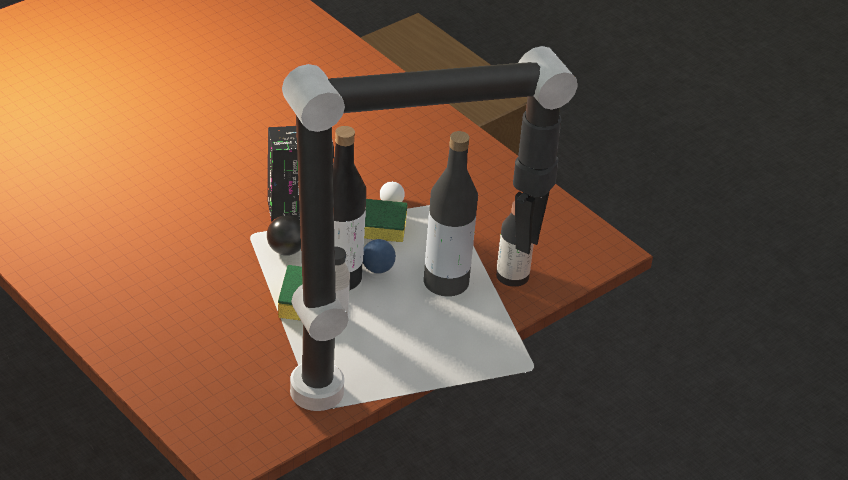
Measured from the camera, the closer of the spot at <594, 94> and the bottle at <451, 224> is the bottle at <451, 224>.
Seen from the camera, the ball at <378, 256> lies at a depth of 309 cm.
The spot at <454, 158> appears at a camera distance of 294 cm.
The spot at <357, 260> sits 306 cm from the camera.
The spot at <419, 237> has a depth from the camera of 320 cm.
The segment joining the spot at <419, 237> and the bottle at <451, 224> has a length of 22 cm.
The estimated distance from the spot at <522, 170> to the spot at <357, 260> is 40 cm.
